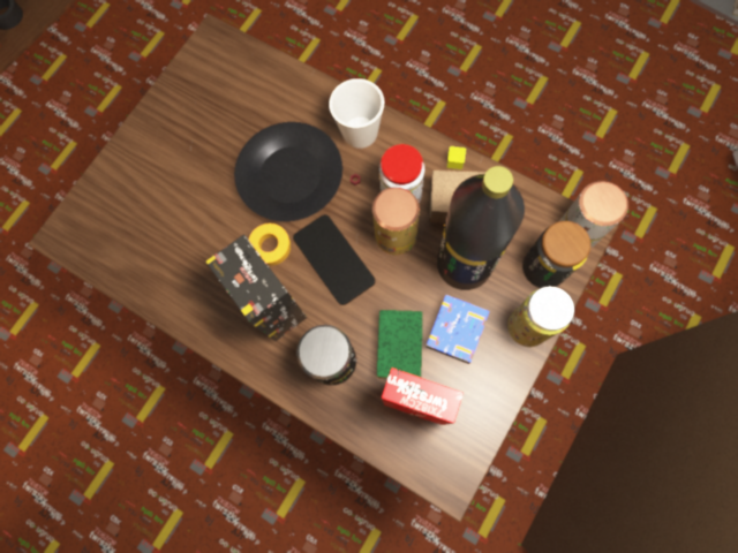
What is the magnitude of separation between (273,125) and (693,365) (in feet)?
2.76

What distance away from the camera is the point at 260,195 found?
946 millimetres

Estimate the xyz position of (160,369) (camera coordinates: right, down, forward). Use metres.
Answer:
(-0.557, 0.248, 1.543)

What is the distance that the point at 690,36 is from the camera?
173.7cm

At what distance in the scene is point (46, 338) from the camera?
5.185 ft

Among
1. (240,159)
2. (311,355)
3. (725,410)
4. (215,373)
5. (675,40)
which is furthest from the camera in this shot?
(675,40)

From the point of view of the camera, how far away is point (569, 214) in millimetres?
850

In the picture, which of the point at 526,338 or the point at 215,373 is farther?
the point at 215,373

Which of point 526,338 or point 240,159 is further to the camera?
point 240,159

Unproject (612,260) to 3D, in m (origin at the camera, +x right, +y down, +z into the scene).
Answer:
(0.662, -0.042, 1.565)

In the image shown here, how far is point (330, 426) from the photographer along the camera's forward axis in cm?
85.2

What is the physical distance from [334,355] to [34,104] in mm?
1548

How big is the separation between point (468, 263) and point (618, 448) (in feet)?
2.07

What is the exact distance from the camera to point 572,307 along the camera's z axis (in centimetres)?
74.1

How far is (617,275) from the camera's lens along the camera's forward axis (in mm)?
1554

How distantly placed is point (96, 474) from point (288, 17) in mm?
1437

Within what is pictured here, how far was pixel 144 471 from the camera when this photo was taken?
4.841ft

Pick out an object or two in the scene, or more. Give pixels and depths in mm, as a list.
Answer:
- can (326, 355): 770 mm
- jar (541, 317): 739 mm
- sponge (399, 342): 856 mm
- bottle (479, 228): 661 mm
